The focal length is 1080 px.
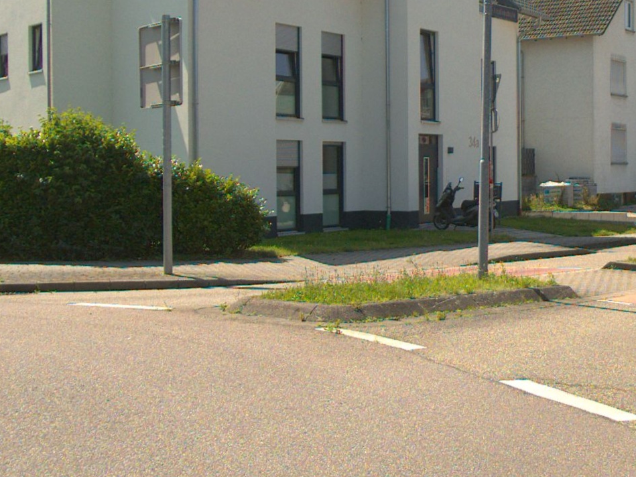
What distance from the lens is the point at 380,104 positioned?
2975 cm

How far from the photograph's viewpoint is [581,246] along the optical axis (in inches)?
980

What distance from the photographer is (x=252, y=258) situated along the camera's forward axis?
2094 centimetres

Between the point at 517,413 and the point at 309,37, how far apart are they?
72.3 ft

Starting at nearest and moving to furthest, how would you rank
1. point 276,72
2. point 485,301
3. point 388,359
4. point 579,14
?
point 388,359
point 485,301
point 276,72
point 579,14

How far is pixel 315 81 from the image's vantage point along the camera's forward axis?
2844cm

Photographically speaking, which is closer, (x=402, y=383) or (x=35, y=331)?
(x=402, y=383)

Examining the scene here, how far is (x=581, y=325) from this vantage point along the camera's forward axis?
11.5m

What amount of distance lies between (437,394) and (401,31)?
22459mm

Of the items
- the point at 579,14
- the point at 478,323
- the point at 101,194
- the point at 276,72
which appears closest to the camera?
the point at 478,323

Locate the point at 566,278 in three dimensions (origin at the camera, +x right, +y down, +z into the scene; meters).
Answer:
(3.92, 0.61, 16.87)

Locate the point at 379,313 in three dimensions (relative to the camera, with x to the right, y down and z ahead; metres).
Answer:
(0.66, 0.77, 11.64)

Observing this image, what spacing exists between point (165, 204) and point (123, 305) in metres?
6.91

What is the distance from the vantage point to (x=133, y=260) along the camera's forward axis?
1986 cm

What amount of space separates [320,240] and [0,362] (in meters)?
15.8

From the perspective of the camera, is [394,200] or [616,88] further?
[616,88]

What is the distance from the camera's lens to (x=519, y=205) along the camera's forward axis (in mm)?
37935

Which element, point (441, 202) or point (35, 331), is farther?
point (441, 202)

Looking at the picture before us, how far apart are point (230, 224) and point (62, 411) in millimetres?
13970

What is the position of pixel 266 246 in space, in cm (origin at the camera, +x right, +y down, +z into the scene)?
(-102, 15, 2194)

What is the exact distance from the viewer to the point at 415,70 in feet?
96.4

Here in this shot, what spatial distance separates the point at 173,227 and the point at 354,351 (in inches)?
338

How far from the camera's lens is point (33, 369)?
8388 mm
